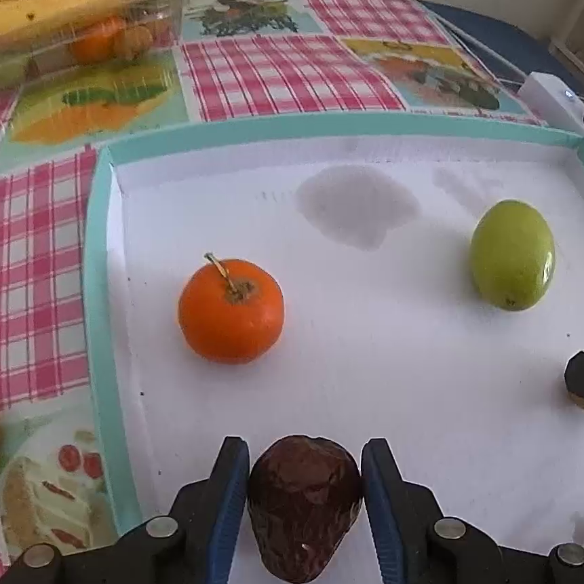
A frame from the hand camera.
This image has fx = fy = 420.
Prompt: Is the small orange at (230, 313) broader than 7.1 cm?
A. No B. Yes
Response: A.

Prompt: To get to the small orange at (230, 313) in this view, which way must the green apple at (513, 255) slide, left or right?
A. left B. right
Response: A.

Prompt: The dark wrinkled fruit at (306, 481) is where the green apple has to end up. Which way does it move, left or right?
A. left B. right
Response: A.

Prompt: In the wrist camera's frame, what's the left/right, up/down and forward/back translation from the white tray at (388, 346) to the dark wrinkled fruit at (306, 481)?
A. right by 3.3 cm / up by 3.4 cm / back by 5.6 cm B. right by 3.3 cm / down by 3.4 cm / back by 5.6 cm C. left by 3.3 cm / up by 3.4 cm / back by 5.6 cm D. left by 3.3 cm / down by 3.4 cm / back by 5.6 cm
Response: D.

